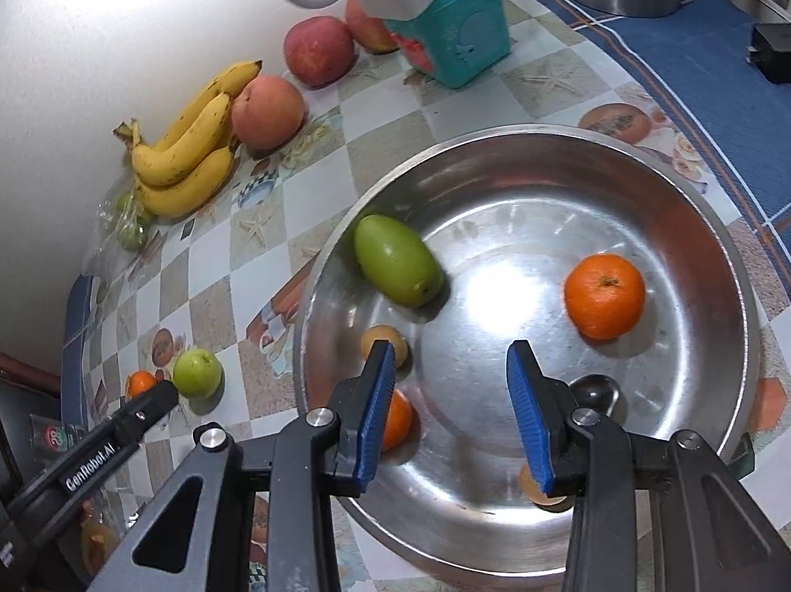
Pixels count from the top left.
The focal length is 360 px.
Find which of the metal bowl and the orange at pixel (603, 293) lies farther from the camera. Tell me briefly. It would be the metal bowl.
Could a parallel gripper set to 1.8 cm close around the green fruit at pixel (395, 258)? nope
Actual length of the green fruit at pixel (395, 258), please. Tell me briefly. 5.8 cm, roughly.
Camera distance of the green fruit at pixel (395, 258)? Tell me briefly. The camera is 18.3 cm from the green fruit at pixel (395, 258).
